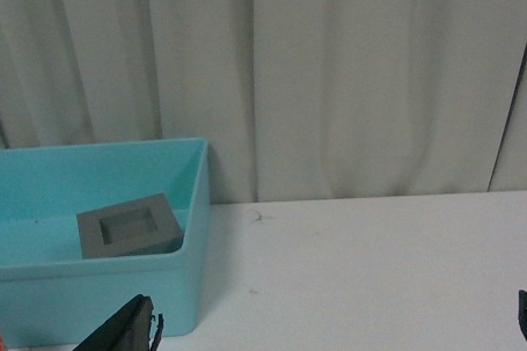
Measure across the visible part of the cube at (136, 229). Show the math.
Actual span ≈ 8.8 cm
Opposite edges: (80, 243), (175, 220)
Apparent span = √((175 − 80)² + (243 − 220)²) = 98 px
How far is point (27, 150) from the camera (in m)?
0.55
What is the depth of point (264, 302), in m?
0.47
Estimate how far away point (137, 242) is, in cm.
41.9
